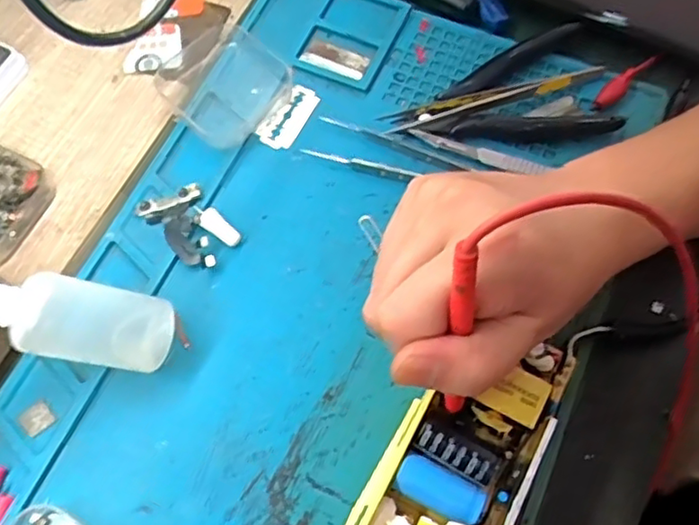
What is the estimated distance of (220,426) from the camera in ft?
1.004

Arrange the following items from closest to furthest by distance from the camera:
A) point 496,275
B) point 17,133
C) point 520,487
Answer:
point 496,275 < point 520,487 < point 17,133

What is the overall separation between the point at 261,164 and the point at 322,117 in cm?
4.4

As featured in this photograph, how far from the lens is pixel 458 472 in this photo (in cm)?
27.7

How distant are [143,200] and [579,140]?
0.236 metres

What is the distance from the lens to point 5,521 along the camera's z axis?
11.30 inches

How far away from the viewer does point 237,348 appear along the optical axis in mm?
320

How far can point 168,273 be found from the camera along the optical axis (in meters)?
0.332

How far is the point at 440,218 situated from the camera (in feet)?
0.755

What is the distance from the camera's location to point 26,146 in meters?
0.371

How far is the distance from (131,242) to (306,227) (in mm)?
91

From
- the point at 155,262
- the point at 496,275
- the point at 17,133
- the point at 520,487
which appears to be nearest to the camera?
the point at 496,275

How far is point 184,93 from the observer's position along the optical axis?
37.7 centimetres

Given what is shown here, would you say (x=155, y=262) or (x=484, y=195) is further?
(x=155, y=262)

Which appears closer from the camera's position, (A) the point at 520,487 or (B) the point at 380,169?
(A) the point at 520,487

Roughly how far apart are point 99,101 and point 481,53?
0.745 ft

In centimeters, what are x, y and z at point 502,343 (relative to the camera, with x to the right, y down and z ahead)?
(5.3, 2.8, 22.6)

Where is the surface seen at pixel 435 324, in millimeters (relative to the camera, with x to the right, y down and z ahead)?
(29, 21, 222)

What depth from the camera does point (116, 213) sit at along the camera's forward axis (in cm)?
34.9

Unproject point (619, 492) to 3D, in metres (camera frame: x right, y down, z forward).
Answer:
(0.121, 0.103, 0.291)

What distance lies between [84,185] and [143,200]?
0.139 ft

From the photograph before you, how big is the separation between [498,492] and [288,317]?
127mm

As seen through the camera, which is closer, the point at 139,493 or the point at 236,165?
the point at 139,493
